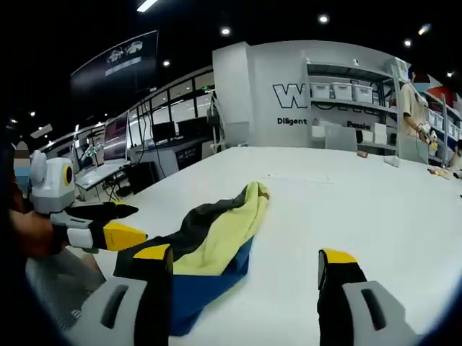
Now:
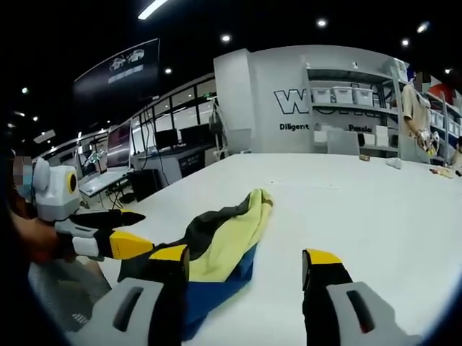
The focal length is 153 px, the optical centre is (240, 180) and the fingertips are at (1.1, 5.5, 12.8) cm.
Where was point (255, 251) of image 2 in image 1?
[251, 244]
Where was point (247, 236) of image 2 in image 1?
[244, 229]
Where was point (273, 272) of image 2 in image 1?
[270, 267]
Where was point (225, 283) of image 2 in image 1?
[221, 277]
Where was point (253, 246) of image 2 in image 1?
[249, 240]
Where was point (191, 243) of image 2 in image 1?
[186, 236]
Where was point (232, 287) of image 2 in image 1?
[227, 281]
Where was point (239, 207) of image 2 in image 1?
[235, 200]
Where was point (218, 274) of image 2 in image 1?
[213, 267]
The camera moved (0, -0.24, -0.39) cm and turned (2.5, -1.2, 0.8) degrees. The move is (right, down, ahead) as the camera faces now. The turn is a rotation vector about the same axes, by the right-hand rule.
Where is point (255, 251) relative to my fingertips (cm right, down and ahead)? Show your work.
Match in image 1: (251, 244)
Lens distortion: small
With the camera's turn undone = (251, 244) rotated by (-2.5, 1.2, -0.8) degrees = (255, 252)
Parallax in y = 252 − 251 = 1 px, too small to triangulate
Depth ≈ 26.5 cm
Right of the camera ≈ 2.9 cm
Down from the camera ≈ 13.3 cm
Offset = (right, down, depth) − fingertips = (2.9, 13.3, 26.5) − (1.1, 5.5, 12.8) = (1.8, 7.8, 13.7) cm
Between the fingers? no
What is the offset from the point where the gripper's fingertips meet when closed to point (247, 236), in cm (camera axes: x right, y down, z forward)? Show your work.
Match in image 1: (244, 229)
Lens distortion: small
With the camera's turn undone = (244, 229) rotated by (-2.5, 1.2, -0.8) degrees = (248, 236)
Parallax in x = 248 − 247 = 1 px, too small to triangulate
Depth ≈ 27.9 cm
Right of the camera ≈ 1.5 cm
Down from the camera ≈ 10.6 cm
Offset = (right, down, depth) − fingertips = (1.5, 10.6, 27.9) − (1.1, 5.5, 12.8) = (0.4, 5.1, 15.1) cm
Between the fingers? no
